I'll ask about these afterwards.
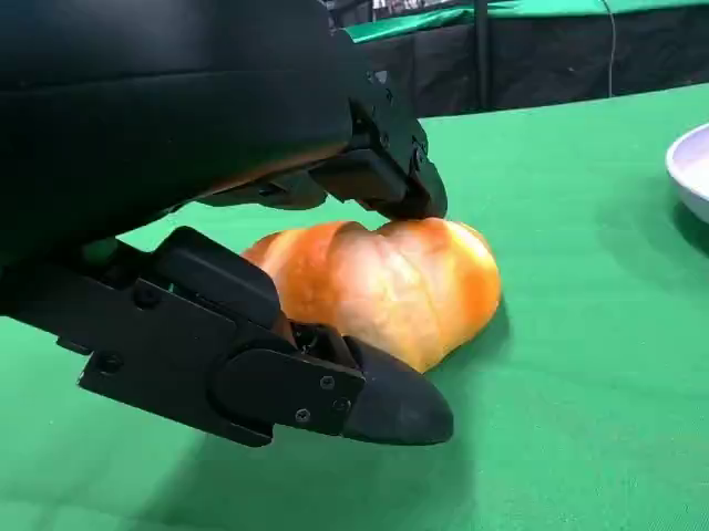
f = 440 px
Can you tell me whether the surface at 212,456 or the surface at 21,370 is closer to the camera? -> The surface at 212,456 is closer.
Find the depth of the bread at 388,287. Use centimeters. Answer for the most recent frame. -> I'd say 13.1 centimetres.
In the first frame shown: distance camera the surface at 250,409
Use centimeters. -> 8.3 centimetres from the camera.
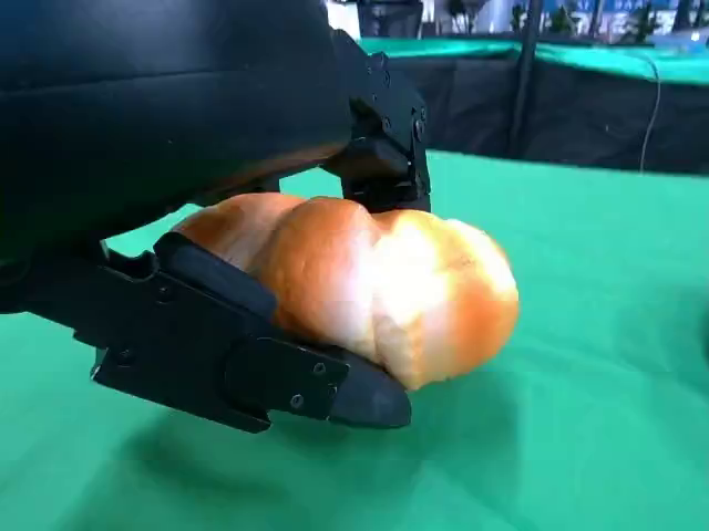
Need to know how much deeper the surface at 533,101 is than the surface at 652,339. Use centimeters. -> It's 61.6 centimetres deeper.
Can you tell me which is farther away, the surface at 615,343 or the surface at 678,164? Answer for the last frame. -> Farther: the surface at 678,164
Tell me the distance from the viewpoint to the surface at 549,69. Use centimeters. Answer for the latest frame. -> The camera is 78.0 centimetres from the surface at 549,69.
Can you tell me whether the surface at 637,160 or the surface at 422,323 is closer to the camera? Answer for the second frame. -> The surface at 422,323 is closer to the camera.
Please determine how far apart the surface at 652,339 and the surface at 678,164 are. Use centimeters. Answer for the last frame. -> Looks like 78.3 centimetres.
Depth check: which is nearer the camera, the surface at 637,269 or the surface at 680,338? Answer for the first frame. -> The surface at 680,338 is closer.
